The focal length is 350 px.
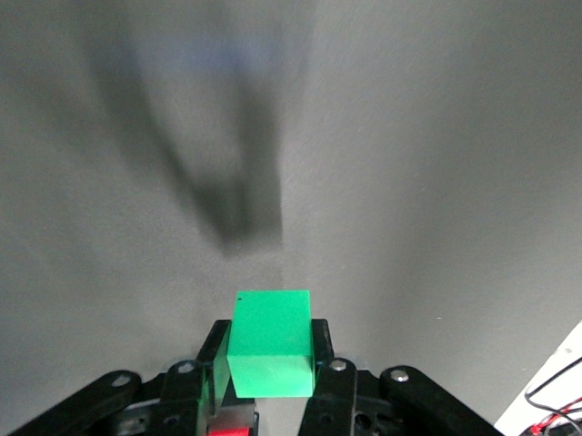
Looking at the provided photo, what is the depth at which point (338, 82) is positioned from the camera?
158 millimetres

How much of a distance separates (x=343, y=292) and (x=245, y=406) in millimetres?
146

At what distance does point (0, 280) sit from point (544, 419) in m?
0.61

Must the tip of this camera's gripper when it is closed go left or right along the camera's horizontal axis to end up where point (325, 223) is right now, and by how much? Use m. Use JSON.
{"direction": "right", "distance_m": 0.028}

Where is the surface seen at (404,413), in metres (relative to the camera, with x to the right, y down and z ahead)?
(0.032, 0.055, 0.101)

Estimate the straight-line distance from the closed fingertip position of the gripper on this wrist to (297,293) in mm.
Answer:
31

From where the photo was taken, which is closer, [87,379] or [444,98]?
[444,98]

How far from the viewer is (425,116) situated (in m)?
0.17

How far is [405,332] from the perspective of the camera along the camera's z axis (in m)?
0.29

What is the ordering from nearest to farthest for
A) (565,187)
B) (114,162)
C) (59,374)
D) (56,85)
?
(56,85) → (114,162) → (565,187) → (59,374)

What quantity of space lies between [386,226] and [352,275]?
4.2 centimetres

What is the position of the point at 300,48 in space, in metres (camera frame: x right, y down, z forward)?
(0.003, -0.073, 0.147)

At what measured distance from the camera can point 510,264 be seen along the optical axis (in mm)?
257

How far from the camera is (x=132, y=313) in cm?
22.2

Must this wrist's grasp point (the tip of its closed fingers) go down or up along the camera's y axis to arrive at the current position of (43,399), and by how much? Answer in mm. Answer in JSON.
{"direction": "down", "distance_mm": 69}

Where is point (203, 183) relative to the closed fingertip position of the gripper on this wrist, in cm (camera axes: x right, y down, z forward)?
(-3.5, -8.2, 1.3)

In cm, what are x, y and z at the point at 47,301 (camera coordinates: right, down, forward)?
(-14.4, 4.6, 20.4)

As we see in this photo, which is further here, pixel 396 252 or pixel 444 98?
pixel 396 252

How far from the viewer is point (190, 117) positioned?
0.16m

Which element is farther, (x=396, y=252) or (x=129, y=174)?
(x=396, y=252)

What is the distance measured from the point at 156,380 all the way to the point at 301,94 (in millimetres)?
128

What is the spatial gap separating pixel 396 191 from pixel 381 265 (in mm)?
58

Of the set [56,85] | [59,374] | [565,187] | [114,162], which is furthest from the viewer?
[59,374]

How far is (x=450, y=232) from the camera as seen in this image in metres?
0.23

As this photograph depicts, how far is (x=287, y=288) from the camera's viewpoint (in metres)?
0.23

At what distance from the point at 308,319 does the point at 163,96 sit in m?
0.11

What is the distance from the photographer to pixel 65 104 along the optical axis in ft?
0.47
